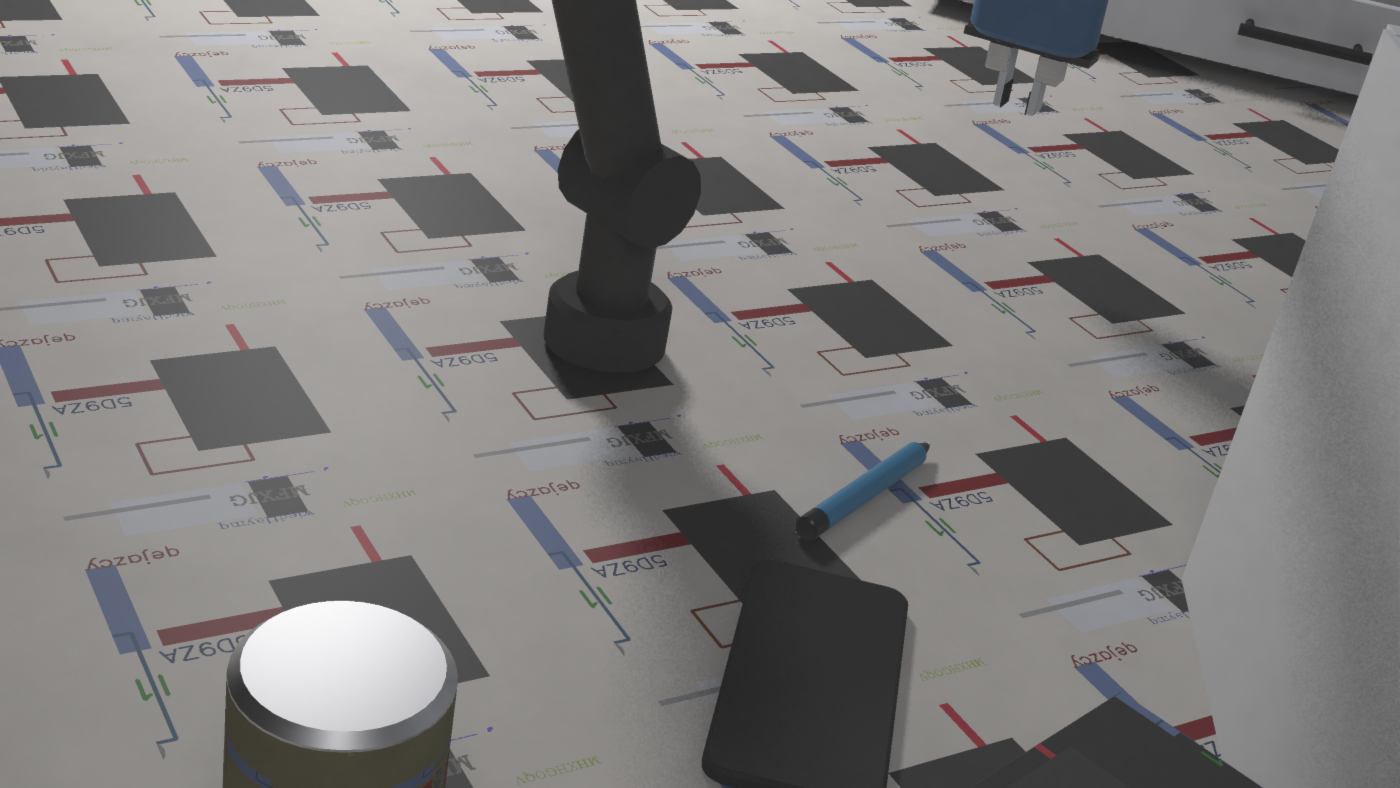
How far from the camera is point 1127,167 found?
142.2cm

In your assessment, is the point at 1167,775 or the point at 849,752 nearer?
the point at 1167,775

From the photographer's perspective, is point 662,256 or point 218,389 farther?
point 662,256

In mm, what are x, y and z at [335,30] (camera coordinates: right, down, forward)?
(-291, -290, 1398)

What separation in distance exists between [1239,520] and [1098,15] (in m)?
0.442

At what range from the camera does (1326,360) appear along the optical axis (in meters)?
0.745

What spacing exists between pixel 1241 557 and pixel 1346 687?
0.530ft

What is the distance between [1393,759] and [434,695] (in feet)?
1.063

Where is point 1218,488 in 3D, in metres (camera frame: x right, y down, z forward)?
(0.257, 0.047, 0.867)

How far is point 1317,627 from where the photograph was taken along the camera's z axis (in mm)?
692

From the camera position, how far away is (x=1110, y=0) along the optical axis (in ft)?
5.448

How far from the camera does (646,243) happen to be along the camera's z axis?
3.123 ft

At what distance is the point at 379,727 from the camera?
54.6 centimetres

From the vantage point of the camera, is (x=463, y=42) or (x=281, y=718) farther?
(x=463, y=42)

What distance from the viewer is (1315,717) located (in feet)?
2.215

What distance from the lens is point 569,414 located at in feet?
3.094

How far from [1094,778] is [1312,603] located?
0.135 meters

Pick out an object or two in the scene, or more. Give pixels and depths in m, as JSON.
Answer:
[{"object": "phone", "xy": [808, 683], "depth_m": 0.763}]
